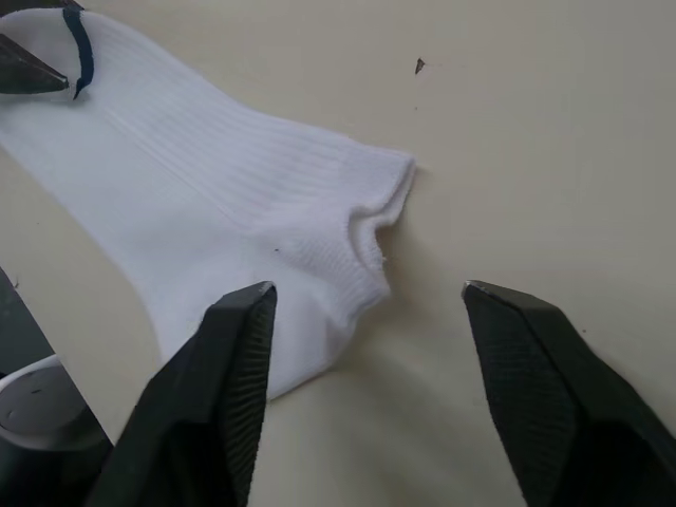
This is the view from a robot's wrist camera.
The sock at x=212, y=180 is how far from the camera?

17 cm

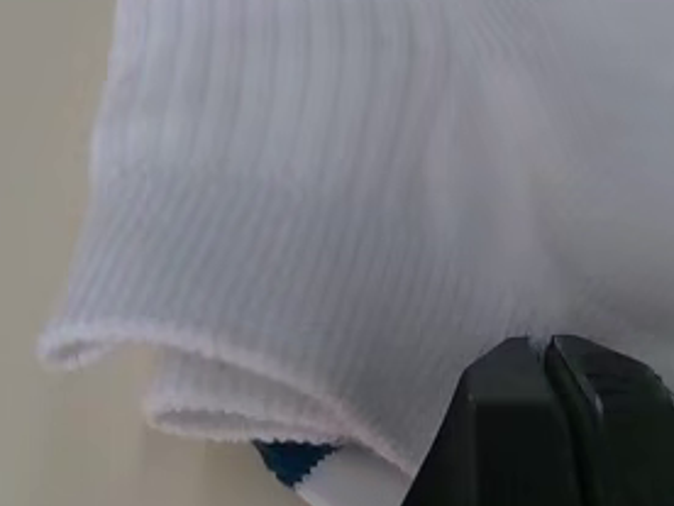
The white socks at x=584, y=81 is how far from the camera?

11 cm

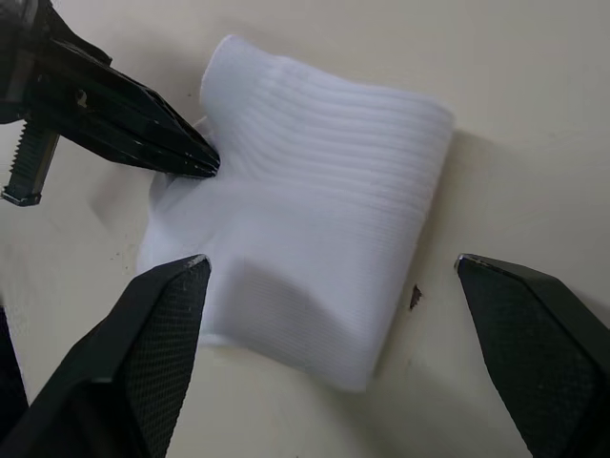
The white socks at x=315, y=258 is how far from the camera?

11 cm

